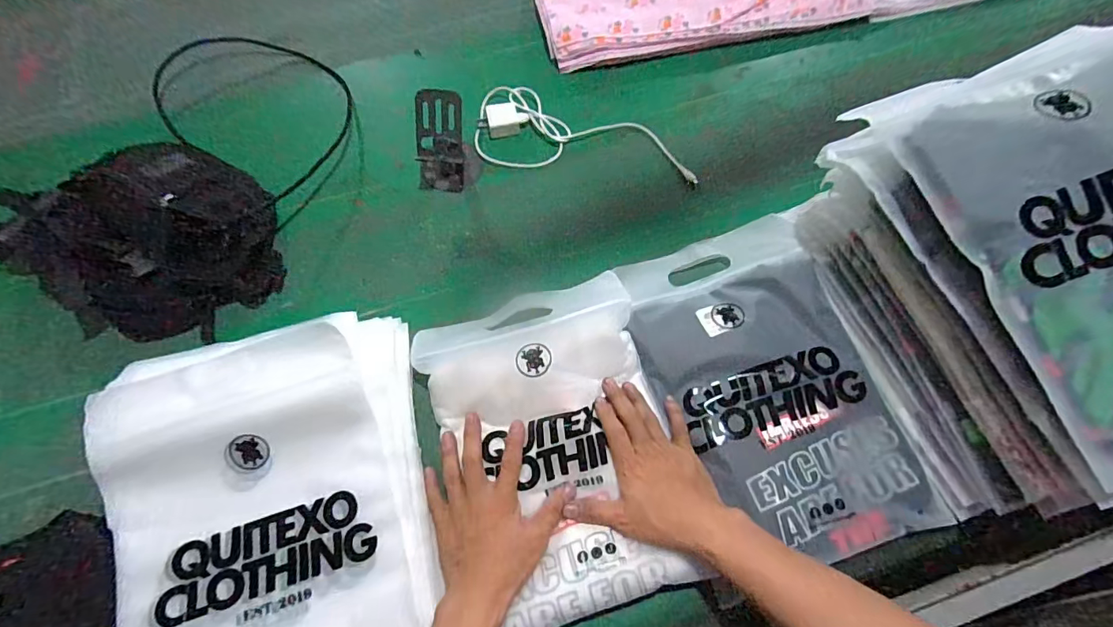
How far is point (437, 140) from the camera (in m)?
0.59
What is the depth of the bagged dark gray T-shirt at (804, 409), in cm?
53.0
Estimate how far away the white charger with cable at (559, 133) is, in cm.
67.8
